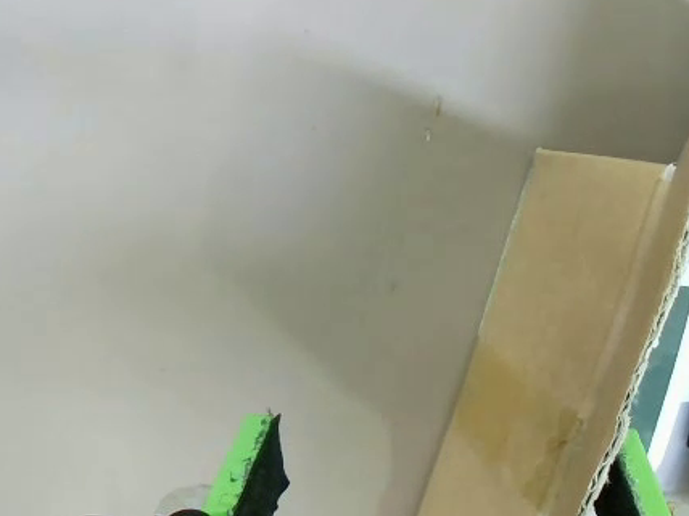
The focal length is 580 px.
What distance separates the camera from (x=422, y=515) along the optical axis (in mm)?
316

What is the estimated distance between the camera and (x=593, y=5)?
291mm

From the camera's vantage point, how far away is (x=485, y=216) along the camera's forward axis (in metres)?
0.298

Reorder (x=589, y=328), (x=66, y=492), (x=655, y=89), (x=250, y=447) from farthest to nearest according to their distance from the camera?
(x=655, y=89)
(x=66, y=492)
(x=589, y=328)
(x=250, y=447)

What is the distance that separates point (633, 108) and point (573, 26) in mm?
64

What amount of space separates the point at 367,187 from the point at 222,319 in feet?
0.303

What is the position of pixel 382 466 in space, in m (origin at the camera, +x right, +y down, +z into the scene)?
(0.020, 0.117, 0.312)

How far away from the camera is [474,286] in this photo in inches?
11.99

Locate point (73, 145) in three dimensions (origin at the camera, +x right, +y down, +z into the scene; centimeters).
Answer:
(-12.0, -5.0, 23.7)

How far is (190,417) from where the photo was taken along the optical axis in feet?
0.904

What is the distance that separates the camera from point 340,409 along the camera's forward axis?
297 mm

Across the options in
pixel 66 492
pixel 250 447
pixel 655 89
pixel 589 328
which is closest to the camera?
pixel 250 447

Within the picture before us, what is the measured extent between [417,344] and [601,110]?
0.557 feet

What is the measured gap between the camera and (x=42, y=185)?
236 mm

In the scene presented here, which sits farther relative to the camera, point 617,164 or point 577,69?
point 577,69

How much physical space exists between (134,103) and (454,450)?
238 mm

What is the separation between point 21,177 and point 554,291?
24.6 cm

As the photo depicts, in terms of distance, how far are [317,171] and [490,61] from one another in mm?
105

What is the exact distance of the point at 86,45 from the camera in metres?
0.229

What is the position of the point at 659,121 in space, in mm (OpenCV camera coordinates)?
(192, -88, 319)

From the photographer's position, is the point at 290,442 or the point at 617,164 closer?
the point at 617,164

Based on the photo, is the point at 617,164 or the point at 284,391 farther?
the point at 284,391

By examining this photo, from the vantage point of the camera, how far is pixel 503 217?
301mm
